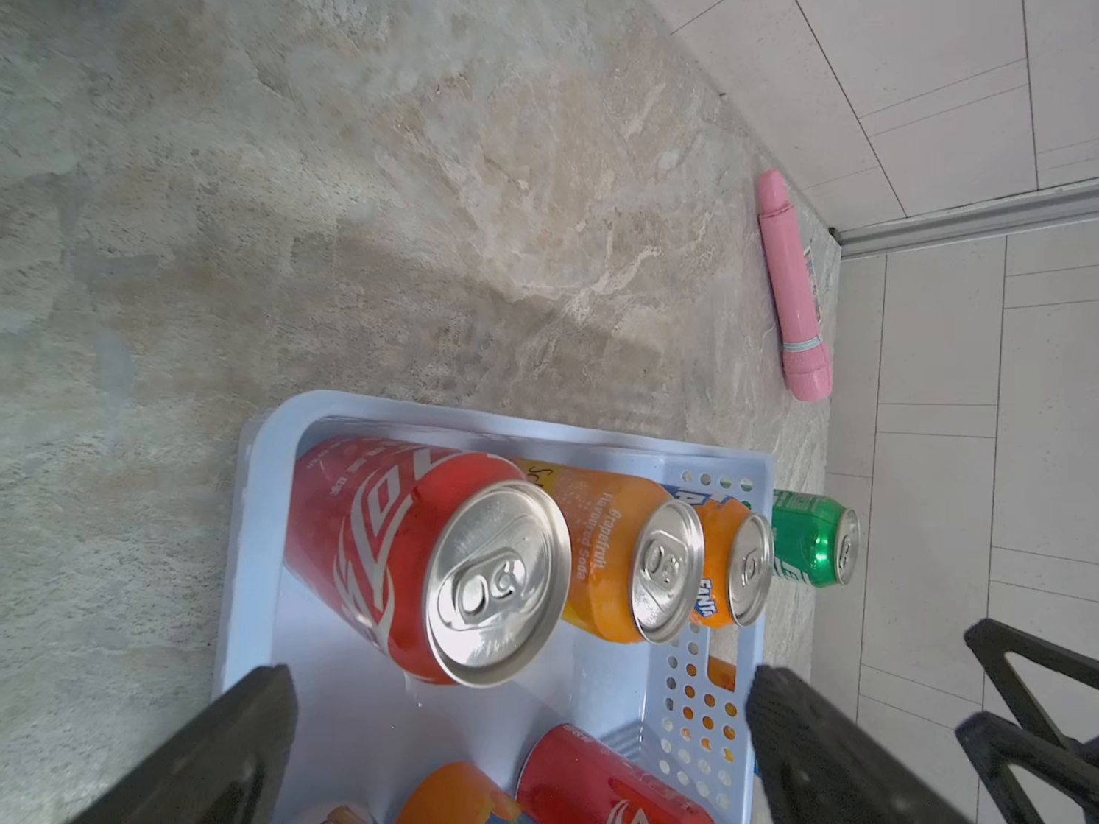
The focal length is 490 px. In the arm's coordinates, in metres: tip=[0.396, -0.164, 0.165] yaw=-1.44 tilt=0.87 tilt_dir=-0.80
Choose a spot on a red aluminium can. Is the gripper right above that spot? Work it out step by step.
Red aluminium can: at (434, 551)
Going straight down, the gripper lands at: (416, 621)
Error right in the image ≈ 0.003 m
Error up in the image ≈ 0.016 m
Image right, in the arm's axes = (cos(yaw), sin(yaw)) = (cos(-1.44), sin(-1.44)) = (0.130, -0.991)
Image up, in the arm's axes = (-sin(yaw), cos(yaw)) = (0.991, 0.130)
Move = error right × image right + error up × image up = 0.003 × (0.130, -0.991) + 0.016 × (0.991, 0.130) = (0.016, -0.001) m
New position = tip + move = (0.396, -0.164) + (0.016, -0.001) = (0.412, -0.165) m
Distance to move = √(0.016² + (-0.001)²) = 0.016 m
Lined up (within 0.02 m)? 0.016 < 0.02, so yes
